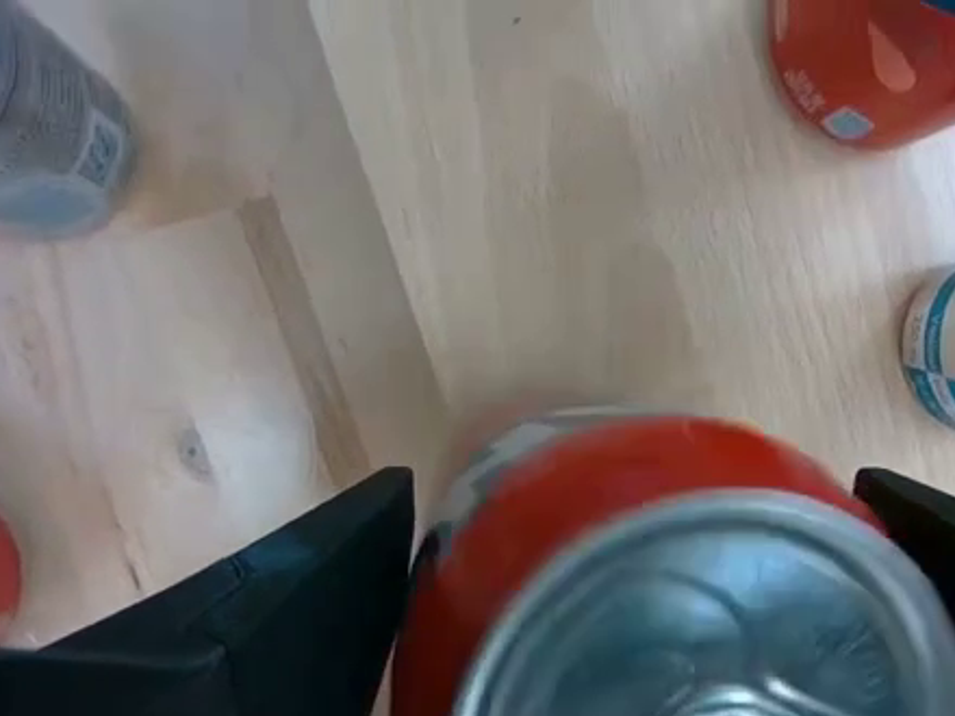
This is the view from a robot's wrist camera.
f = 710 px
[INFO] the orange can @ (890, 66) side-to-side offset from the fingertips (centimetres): right: 6
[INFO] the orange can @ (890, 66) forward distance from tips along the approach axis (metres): 0.08
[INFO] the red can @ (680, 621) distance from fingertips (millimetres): 42
